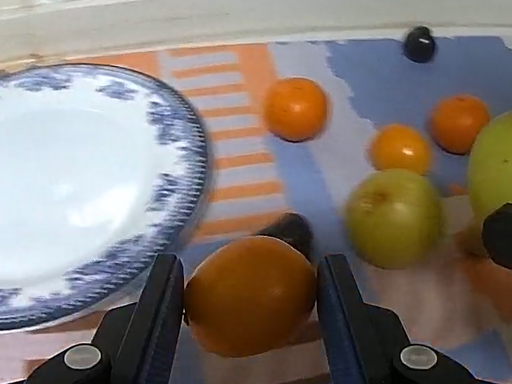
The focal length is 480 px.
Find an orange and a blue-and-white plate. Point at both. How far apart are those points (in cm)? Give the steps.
Orange: pixel (252, 293), depth ~ 11.1 cm
Blue-and-white plate: pixel (34, 197), depth ~ 25.6 cm
Offset across the image ~ 12.4 cm
Depth offset = 25.6 - 11.1 = 14.5 cm
Distance = sqrt(offset across the image**2 + depth offset**2) = sqrt(12.4**2 + 14.5**2) = 19.1 cm
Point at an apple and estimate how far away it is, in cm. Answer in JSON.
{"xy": [392, 215], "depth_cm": 20.6}
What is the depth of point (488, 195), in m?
0.137
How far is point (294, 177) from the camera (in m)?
0.278
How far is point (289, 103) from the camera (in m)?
0.287
